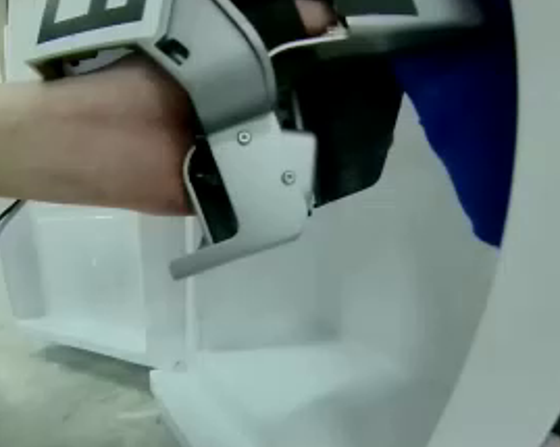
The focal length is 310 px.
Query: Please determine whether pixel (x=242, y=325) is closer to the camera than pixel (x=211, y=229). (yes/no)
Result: No
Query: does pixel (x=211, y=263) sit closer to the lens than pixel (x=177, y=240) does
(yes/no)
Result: Yes
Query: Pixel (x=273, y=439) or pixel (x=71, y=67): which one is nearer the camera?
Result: Pixel (x=71, y=67)
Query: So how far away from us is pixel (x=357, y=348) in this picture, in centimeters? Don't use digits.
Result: Thirty-four centimetres
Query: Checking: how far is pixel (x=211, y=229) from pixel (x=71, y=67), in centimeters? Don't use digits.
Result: Eleven centimetres
